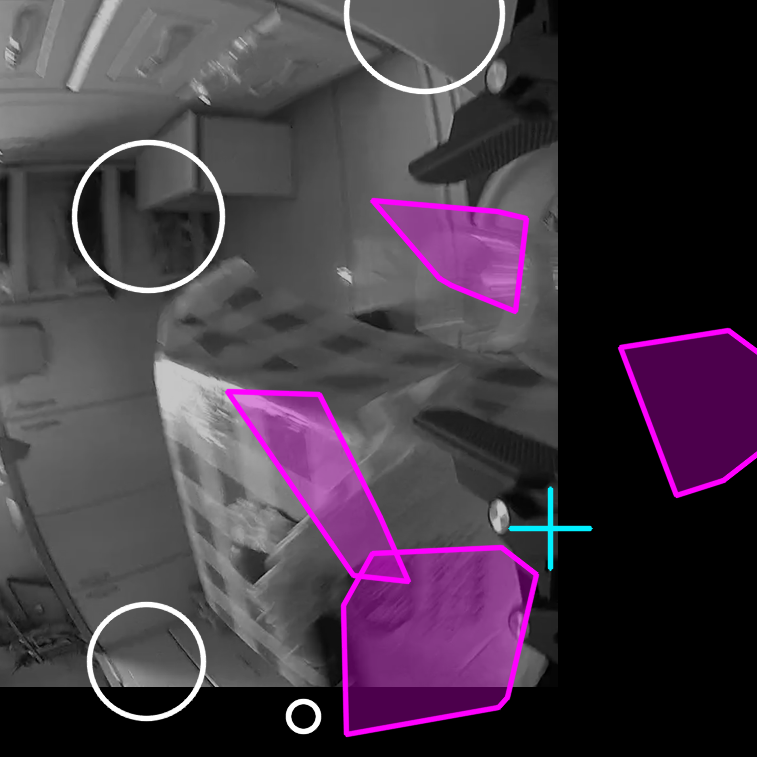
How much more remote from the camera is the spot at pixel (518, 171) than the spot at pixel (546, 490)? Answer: approximately 232 millimetres
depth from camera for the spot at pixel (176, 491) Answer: approximately 1507 millimetres
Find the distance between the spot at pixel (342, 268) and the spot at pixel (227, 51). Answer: approximately 491 millimetres
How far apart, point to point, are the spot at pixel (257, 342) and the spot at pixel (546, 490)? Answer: approximately 467 millimetres
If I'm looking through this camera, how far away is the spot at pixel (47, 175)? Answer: approximately 1001 millimetres
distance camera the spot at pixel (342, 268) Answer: approximately 836 millimetres
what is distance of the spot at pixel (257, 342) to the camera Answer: approximately 522 millimetres
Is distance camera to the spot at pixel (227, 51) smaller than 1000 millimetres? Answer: yes
